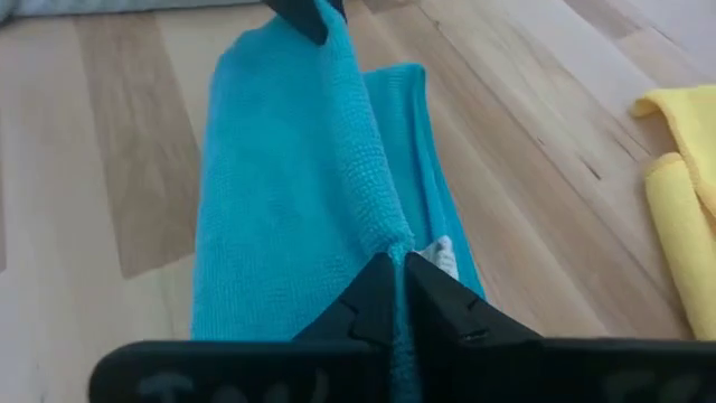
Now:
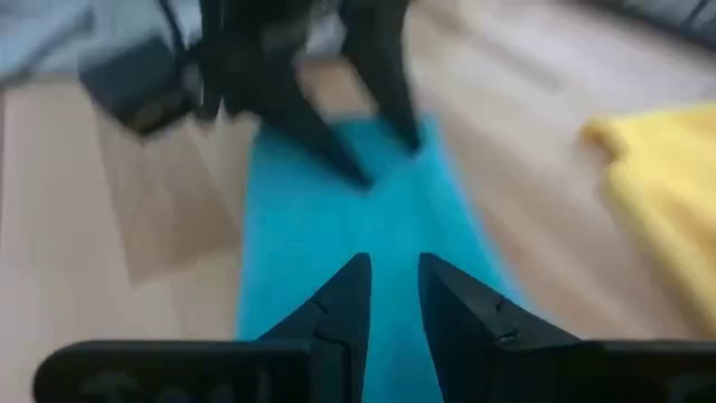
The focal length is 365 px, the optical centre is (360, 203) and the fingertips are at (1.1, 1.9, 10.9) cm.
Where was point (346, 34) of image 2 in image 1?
out of view
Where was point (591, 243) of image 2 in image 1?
[603, 247]
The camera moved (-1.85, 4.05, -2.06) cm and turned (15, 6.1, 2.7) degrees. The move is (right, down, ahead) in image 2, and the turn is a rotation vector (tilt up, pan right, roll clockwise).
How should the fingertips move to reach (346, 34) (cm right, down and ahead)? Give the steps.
Same point in image 1: out of view, so can't triangulate
Estimated depth ≈ 18.6 cm
Right of the camera = (x - centre x) × depth / focal length = (346 - 360) × 18.6 / 365 = -0.7 cm
Down from the camera = (y - centre y) × depth / focal length = (34 - 203) × 18.6 / 365 = -8.6 cm
Offset = (right, down, depth) - fingertips = (-0.7, -8.6, 18.6) - (1.1, 1.9, 10.9) = (-1.8, -10.5, 7.7) cm
If I closed now, would that point be between the fingertips? no
